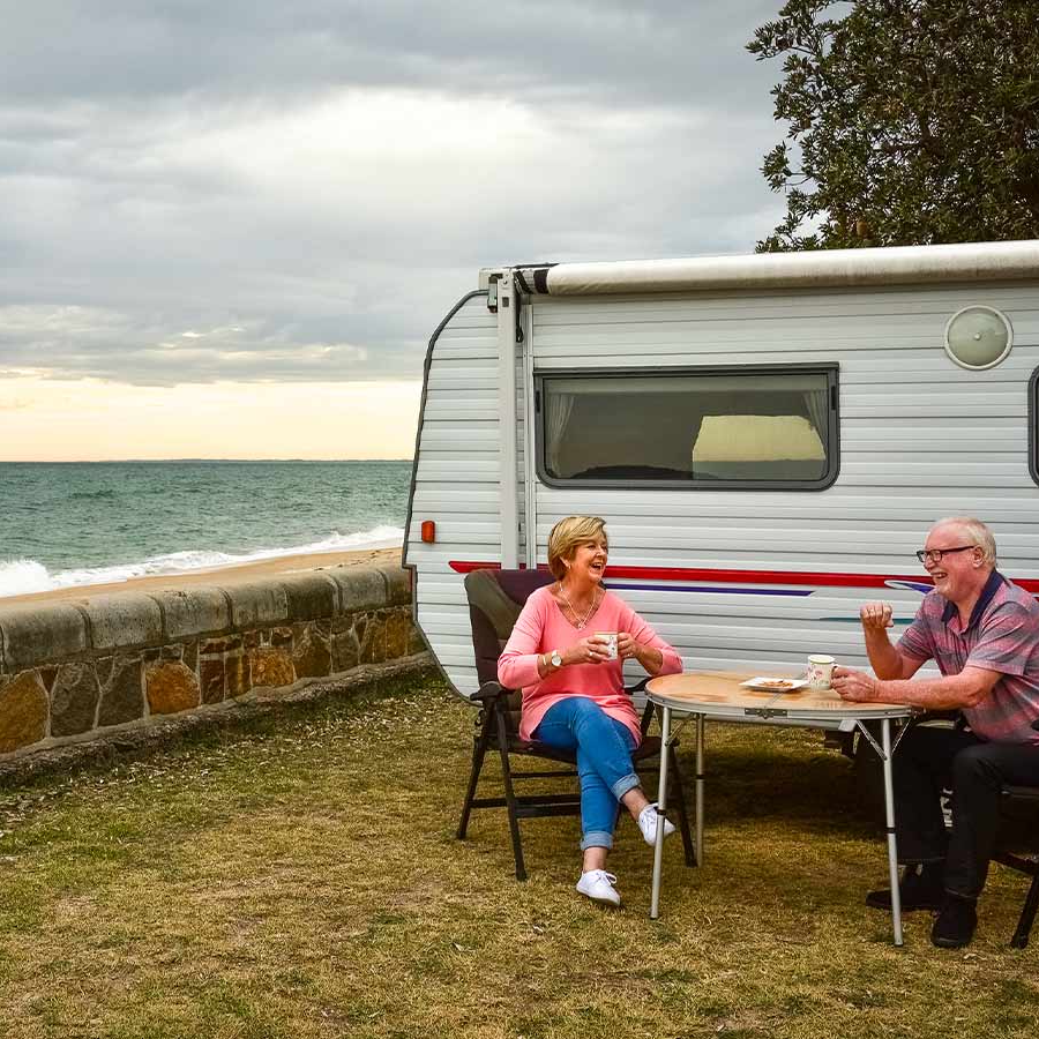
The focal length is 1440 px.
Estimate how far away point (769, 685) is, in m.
4.582
